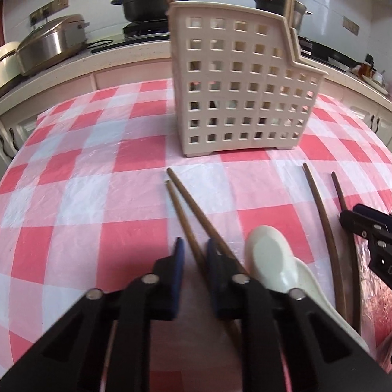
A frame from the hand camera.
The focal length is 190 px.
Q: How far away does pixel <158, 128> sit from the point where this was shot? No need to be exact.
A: 9 inches
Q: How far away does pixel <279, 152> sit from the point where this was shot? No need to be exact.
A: 8 inches
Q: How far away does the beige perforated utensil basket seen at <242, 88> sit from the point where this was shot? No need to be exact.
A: 5 inches
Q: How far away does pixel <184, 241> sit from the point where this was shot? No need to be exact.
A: 5 inches
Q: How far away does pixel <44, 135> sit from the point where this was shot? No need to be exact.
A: 10 inches
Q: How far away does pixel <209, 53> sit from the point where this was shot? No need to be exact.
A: 4 inches
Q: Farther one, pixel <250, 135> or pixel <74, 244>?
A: pixel <250, 135>
